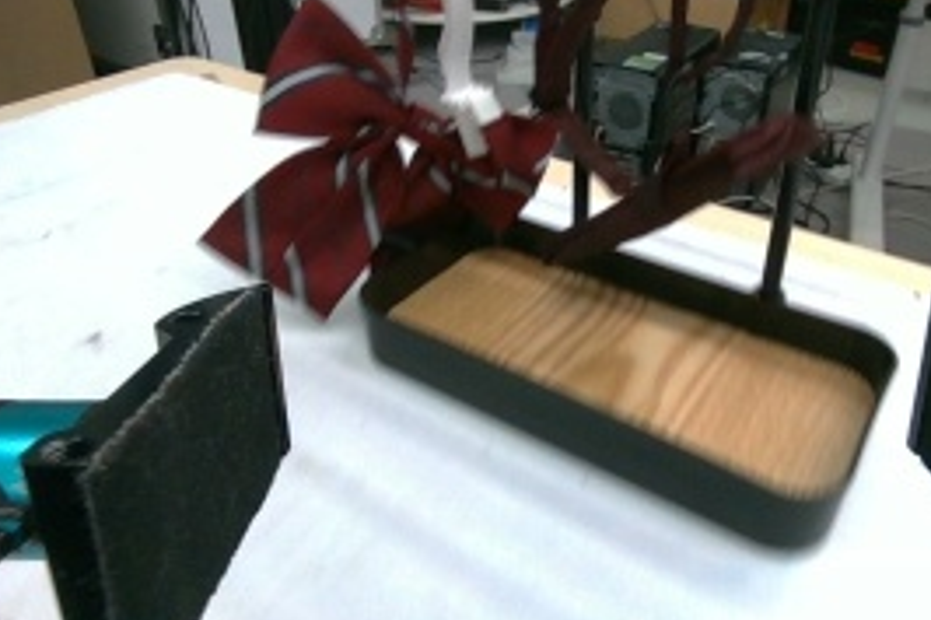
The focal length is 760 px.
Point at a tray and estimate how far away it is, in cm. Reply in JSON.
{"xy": [705, 390], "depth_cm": 29.5}
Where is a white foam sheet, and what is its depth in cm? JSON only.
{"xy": [463, 579], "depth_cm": 23.7}
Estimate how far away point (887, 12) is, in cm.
239.2
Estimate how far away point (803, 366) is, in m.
0.307
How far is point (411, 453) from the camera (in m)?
0.280
